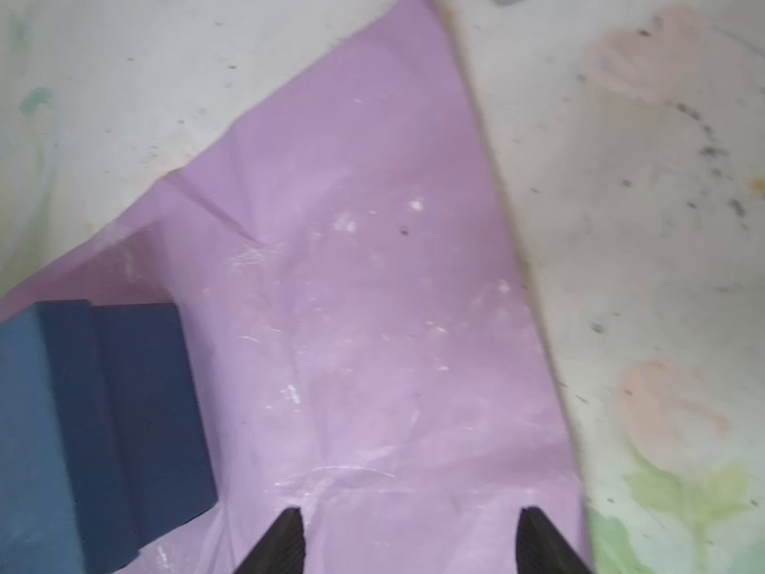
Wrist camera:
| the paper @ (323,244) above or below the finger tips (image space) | above |
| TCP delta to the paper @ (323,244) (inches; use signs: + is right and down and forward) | (-1.8, -0.9, +5.5) |
